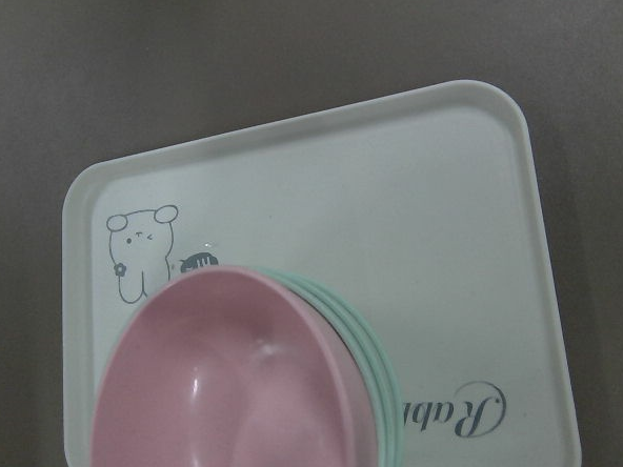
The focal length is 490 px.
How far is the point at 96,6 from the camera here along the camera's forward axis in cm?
37.7

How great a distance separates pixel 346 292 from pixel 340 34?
6.30 inches

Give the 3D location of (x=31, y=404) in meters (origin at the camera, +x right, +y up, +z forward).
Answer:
(-0.204, -0.124, 0.353)

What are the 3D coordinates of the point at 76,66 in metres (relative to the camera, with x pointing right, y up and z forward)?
(-0.183, 0.130, 0.377)

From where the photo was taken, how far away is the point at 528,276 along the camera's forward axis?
0.814 ft

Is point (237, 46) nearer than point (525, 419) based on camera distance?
No

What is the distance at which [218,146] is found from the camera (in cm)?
31.9

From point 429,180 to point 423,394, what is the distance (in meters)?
0.116

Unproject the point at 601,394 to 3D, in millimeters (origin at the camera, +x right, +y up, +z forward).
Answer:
(139, -77, 233)

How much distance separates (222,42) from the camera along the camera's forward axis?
1.090ft

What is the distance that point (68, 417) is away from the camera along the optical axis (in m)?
0.335

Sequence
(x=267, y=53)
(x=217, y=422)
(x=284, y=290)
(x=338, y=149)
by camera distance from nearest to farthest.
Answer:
(x=284, y=290) → (x=217, y=422) → (x=338, y=149) → (x=267, y=53)

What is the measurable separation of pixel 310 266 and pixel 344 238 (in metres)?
0.026

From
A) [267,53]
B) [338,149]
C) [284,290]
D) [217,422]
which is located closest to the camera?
[284,290]

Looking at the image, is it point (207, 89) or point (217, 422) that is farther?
point (207, 89)

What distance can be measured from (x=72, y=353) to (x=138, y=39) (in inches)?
9.12

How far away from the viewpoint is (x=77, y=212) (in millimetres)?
350

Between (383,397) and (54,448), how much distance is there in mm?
244

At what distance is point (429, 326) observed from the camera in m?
0.262

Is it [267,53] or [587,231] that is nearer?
[587,231]

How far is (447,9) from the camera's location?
0.281 m

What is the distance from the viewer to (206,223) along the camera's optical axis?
1.045 feet

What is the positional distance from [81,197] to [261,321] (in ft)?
0.617
